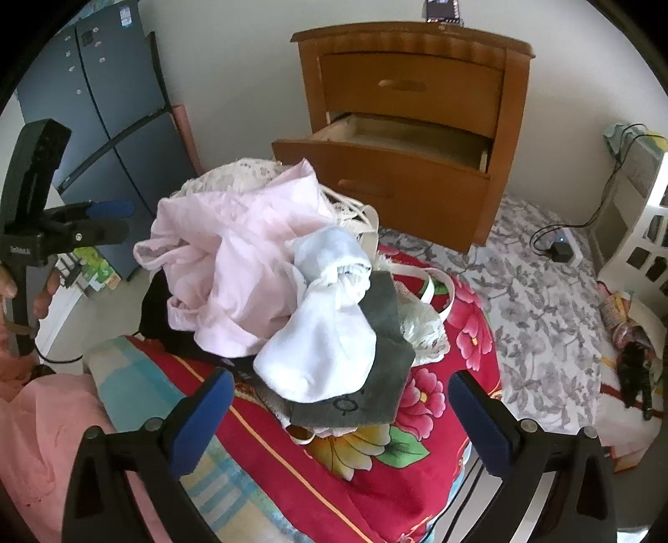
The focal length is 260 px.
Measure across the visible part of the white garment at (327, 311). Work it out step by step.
Actual span: about 12.6 cm
Opposite edges: (302, 402), (350, 234)
Span in the image = sqrt((350 - 302)^2 + (402 - 234)^2) = 175 px
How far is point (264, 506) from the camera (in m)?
0.101
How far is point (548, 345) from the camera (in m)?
0.388
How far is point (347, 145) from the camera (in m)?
0.352
